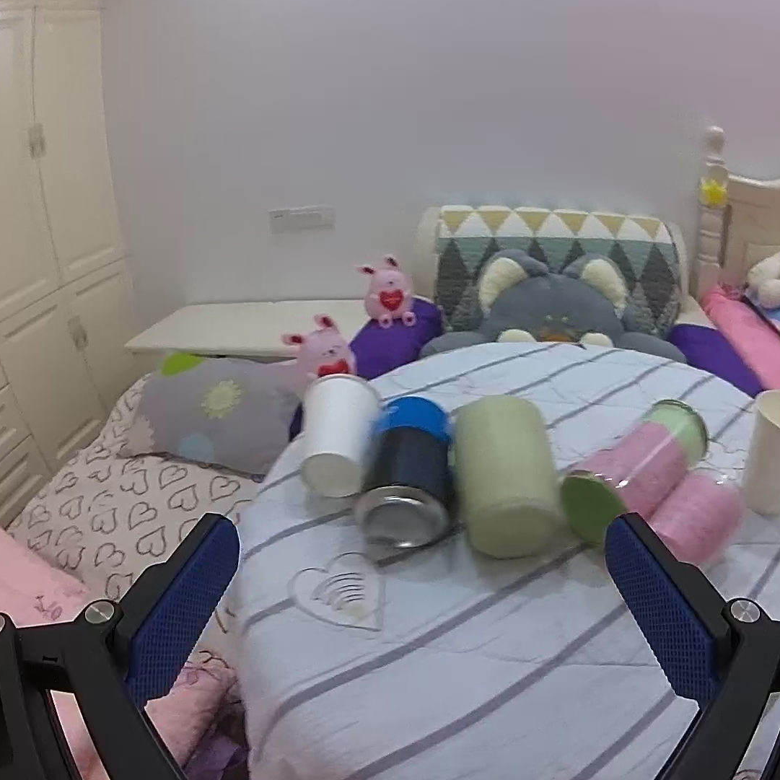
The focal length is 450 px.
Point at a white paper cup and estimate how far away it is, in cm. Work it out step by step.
Location: (342, 407)
Endpoints: (337, 497), (343, 374)
Apparent span = √((343 − 337)² + (497 − 374)²) = 123 px
Real span ≈ 10.4 cm
Distance from the camera = focal length × real span / apparent span = 450 × 10.4 / 123 = 38.0 cm
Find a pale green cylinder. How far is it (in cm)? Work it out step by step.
Location: (506, 472)
Endpoints: (457, 483), (555, 468)
Apparent span = √((555 − 457)² + (483 − 468)²) = 99 px
Real span ≈ 6.7 cm
Distance from the camera = focal length × real span / apparent span = 450 × 6.7 / 99 = 30.5 cm
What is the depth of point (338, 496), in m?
0.338
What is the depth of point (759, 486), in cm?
27.6
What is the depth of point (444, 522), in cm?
28.6
